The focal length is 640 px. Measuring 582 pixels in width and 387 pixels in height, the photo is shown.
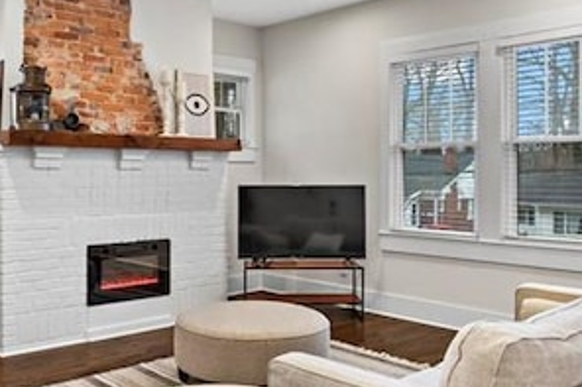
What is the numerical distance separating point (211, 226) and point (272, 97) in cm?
185

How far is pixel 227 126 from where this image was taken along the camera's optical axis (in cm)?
662

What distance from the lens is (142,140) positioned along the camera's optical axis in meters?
4.83

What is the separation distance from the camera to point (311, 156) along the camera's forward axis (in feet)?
20.8

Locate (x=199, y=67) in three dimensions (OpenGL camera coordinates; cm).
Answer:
(-81, 110, -550)

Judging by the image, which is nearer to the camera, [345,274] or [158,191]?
[158,191]

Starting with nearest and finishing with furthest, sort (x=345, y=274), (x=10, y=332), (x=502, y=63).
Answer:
(x=10, y=332) → (x=502, y=63) → (x=345, y=274)

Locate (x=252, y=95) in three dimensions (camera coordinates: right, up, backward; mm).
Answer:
(-423, 1052, -6776)

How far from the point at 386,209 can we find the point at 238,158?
1748 millimetres

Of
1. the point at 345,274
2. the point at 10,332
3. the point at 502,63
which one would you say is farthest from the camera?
the point at 345,274

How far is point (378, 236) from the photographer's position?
5.78 m

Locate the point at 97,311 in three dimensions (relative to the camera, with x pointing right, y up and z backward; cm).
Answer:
(-147, -89, -472)

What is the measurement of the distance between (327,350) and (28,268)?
218cm

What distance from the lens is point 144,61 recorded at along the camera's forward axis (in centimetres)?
513

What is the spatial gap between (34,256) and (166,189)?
1.22 metres

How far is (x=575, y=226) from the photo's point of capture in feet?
15.5

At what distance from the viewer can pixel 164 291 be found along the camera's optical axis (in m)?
5.18

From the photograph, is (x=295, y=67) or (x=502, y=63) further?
(x=295, y=67)

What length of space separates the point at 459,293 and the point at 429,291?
0.27 meters

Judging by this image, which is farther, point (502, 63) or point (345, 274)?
point (345, 274)

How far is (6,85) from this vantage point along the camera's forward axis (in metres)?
4.33

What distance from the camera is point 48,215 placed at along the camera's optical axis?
14.5 feet

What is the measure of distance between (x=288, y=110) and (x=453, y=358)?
4856 mm
